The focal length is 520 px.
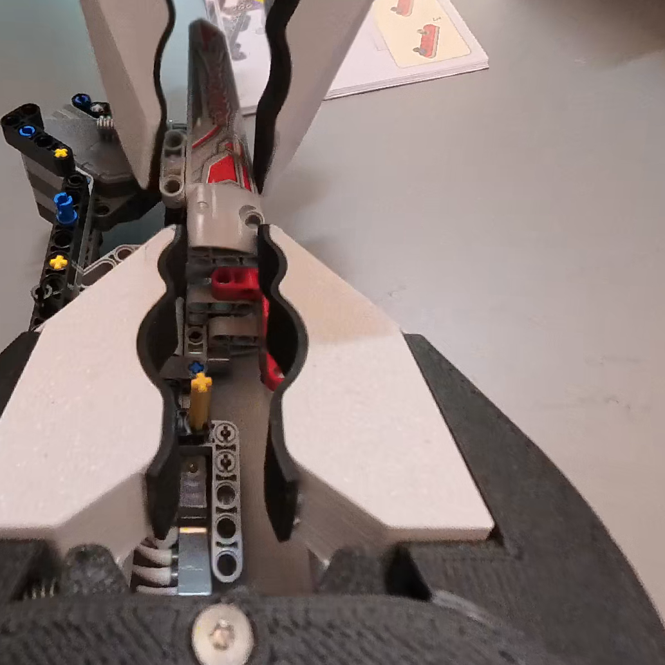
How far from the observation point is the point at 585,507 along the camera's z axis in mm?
77

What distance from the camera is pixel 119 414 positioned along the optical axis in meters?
0.07

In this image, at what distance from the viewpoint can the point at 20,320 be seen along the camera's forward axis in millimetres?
185

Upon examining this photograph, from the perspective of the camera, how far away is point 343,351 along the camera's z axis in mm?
93

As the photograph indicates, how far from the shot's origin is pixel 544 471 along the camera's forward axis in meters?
0.08

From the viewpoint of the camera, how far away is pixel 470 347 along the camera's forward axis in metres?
0.19
